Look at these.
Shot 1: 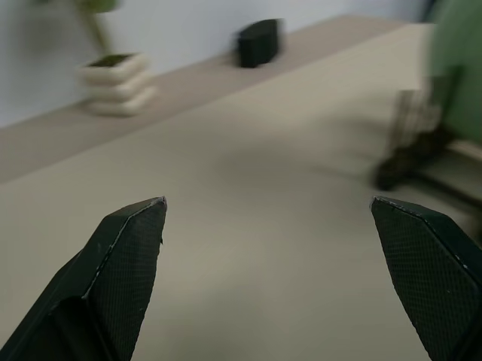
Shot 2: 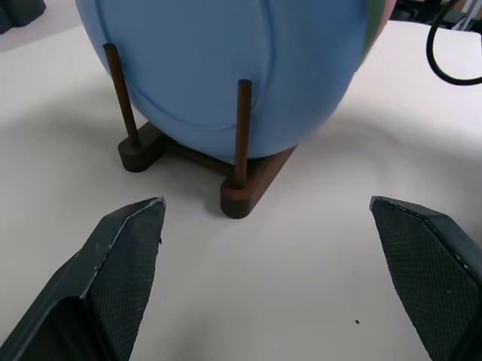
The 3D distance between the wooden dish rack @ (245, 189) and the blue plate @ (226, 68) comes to 3 inches.
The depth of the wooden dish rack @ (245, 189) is 8 inches.
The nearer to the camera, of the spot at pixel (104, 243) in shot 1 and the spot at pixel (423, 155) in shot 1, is the spot at pixel (104, 243) in shot 1.
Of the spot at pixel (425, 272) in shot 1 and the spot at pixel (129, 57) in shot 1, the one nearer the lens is the spot at pixel (425, 272) in shot 1.
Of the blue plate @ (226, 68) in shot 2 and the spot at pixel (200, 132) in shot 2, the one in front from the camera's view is the blue plate @ (226, 68) in shot 2.
